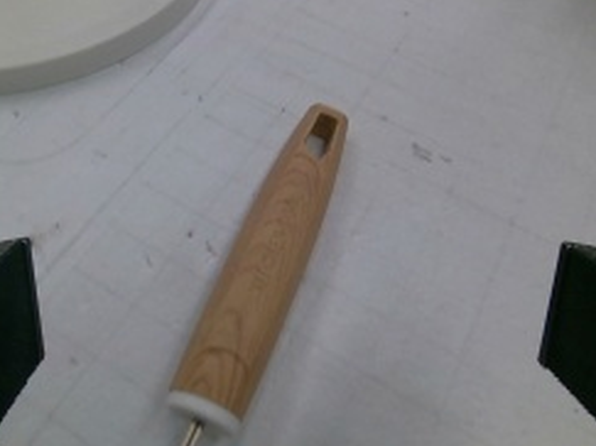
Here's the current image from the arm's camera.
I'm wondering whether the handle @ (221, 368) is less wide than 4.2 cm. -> yes
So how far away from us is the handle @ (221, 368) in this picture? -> 14.0 cm
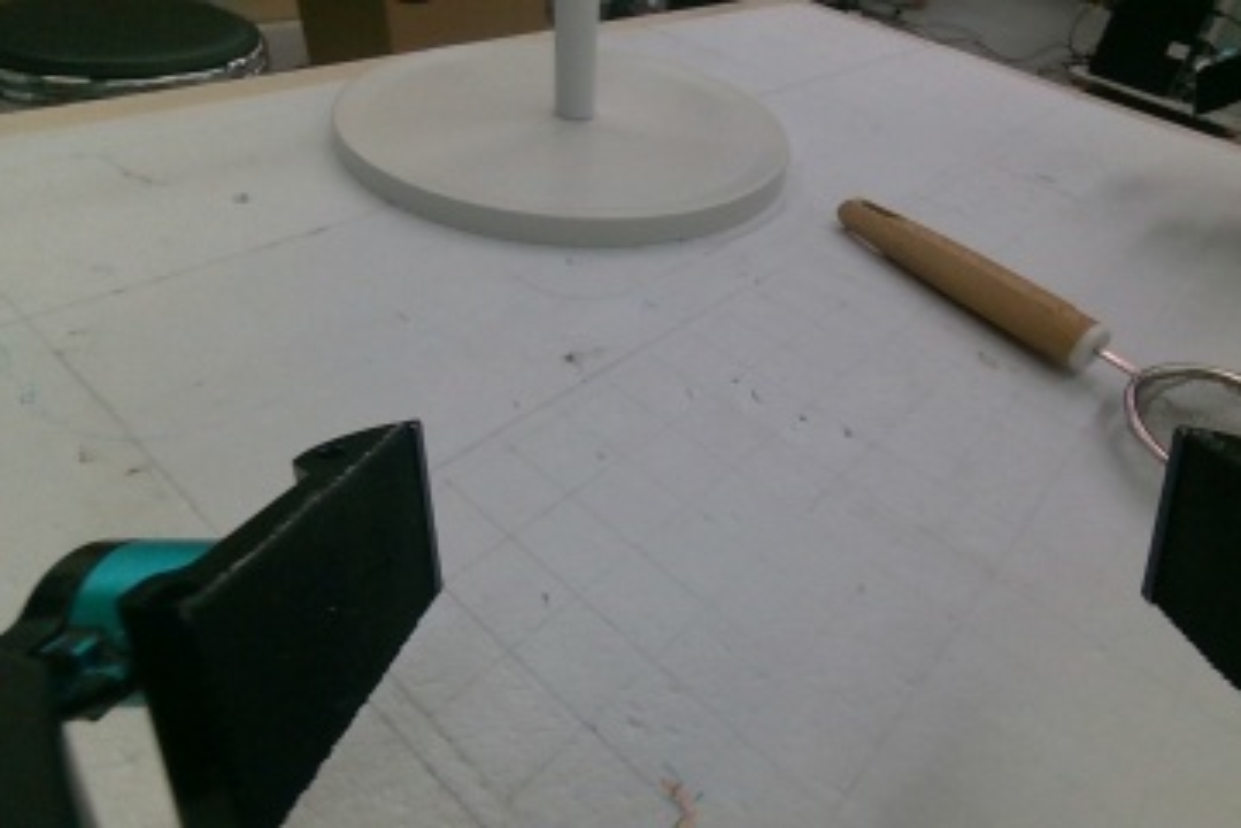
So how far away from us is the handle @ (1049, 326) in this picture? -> 26.8 cm
